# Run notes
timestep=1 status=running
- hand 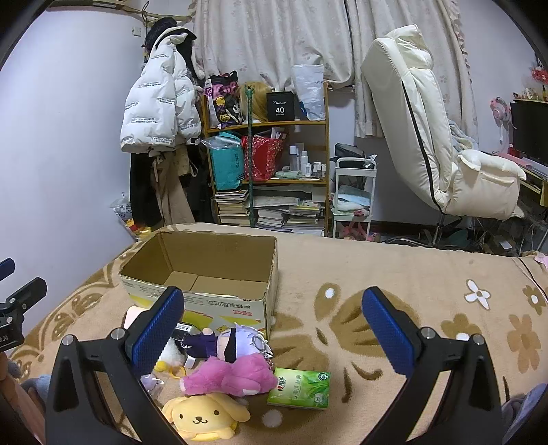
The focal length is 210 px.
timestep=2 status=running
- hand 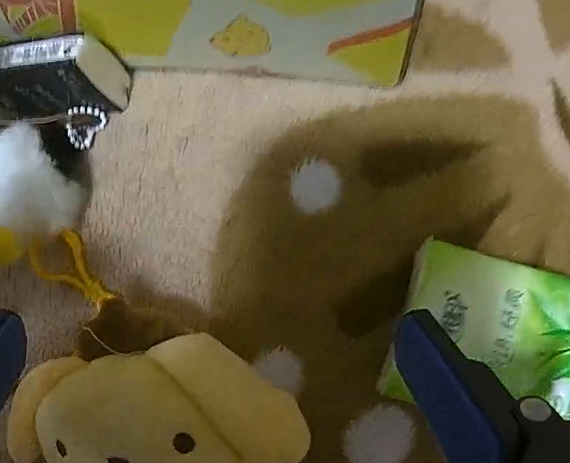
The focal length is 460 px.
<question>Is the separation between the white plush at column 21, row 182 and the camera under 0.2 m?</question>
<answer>yes</answer>
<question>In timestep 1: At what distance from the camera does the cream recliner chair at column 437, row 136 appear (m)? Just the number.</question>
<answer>0.506</answer>
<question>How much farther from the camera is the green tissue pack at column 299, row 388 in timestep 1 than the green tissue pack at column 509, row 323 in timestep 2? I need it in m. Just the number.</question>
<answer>0.070</answer>
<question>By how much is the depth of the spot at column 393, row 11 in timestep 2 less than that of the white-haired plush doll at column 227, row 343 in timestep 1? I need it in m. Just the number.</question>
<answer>0.110</answer>
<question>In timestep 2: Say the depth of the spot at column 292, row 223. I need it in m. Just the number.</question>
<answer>0.174</answer>
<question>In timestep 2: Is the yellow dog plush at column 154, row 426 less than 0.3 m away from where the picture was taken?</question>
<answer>yes</answer>
